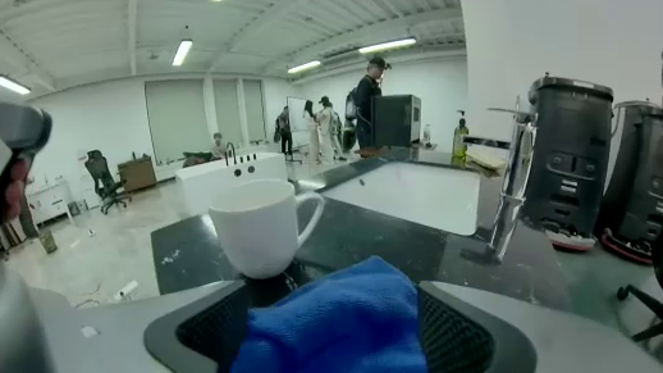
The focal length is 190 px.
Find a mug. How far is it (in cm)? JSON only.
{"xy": [256, 226], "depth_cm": 15.1}
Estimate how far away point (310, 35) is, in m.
3.41
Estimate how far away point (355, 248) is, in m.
0.23
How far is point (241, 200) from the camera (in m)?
0.17
